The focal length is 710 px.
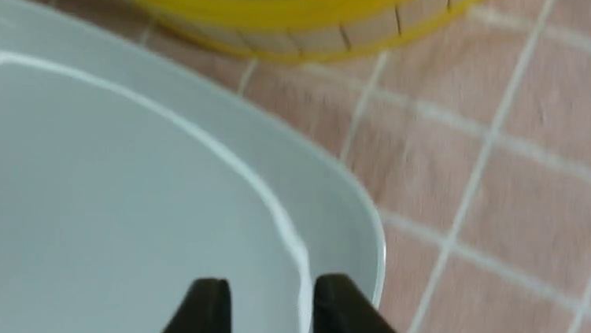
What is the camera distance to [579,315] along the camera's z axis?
0.865 feet

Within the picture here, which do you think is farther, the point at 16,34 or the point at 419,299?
the point at 16,34

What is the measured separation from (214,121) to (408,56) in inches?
3.16

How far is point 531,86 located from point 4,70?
0.220m

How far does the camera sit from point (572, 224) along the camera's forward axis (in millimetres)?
267

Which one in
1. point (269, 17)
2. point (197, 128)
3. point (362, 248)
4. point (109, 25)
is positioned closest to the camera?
point (269, 17)

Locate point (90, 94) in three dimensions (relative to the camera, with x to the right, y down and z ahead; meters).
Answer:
(-0.087, -0.030, 0.297)

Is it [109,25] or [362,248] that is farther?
[109,25]

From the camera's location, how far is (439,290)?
273mm

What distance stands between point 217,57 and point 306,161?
6.3 centimetres

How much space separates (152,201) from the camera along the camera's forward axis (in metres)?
0.291

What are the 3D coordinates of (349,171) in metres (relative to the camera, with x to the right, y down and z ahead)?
(0.021, 0.002, 0.280)

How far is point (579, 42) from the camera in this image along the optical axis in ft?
0.890

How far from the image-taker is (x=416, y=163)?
27.9cm

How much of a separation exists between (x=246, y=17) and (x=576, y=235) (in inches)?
5.56

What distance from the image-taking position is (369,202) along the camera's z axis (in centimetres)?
27.1

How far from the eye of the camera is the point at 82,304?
0.965 ft

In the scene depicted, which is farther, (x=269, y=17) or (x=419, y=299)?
(x=419, y=299)

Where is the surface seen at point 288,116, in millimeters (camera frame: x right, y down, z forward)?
(-3, -20, 289)

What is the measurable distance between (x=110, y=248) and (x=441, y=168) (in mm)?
138

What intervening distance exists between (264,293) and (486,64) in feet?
0.400

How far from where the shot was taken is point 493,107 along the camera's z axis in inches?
10.82

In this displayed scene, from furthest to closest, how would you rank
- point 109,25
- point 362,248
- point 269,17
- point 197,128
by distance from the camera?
point 109,25 → point 197,128 → point 362,248 → point 269,17
